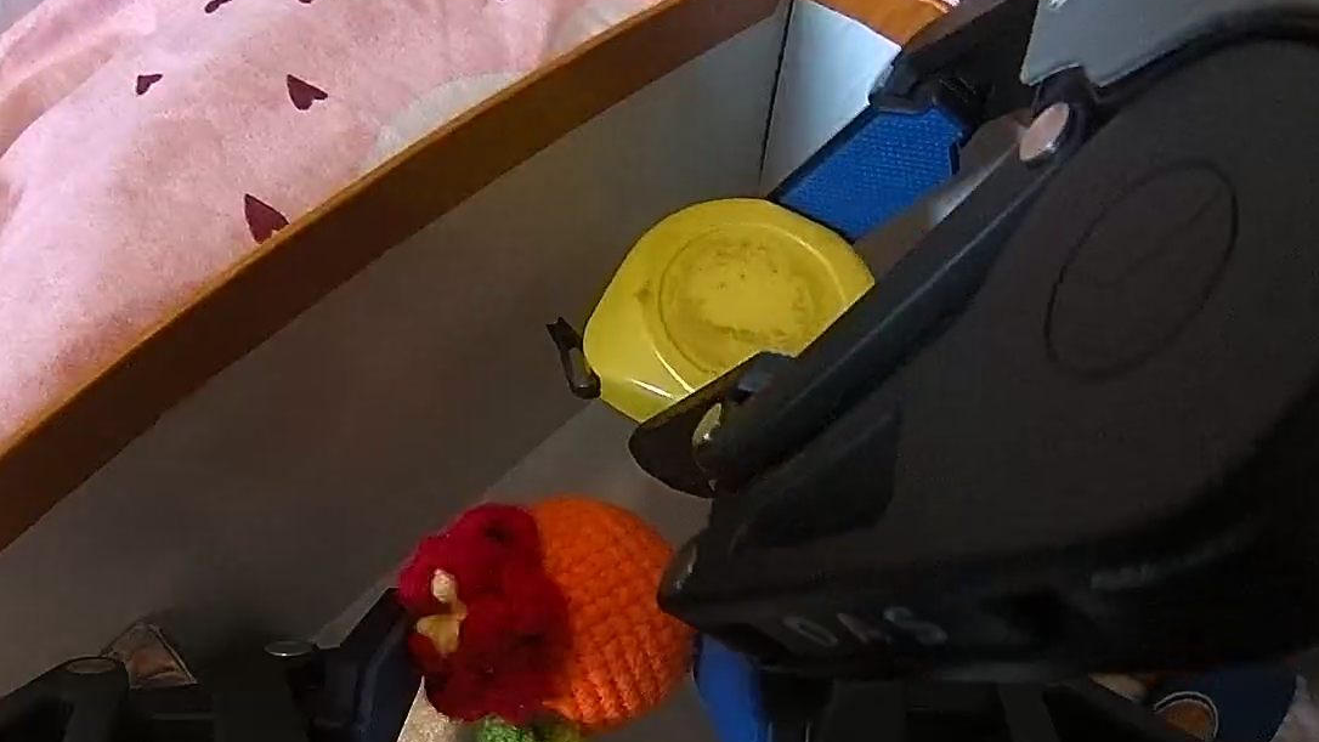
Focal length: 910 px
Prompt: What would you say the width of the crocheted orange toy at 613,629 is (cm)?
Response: roughly 4.4 cm

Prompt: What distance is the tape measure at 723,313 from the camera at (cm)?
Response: roughly 16.1 cm

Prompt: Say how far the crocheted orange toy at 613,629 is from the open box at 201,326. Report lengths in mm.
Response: roughly 75 mm

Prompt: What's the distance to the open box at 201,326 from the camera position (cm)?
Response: roughly 11.8 cm

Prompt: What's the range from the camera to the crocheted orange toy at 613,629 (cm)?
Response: roughly 13.4 cm

